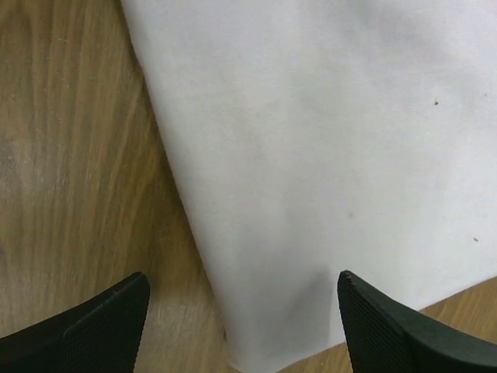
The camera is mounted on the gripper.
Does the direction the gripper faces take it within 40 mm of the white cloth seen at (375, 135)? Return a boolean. false
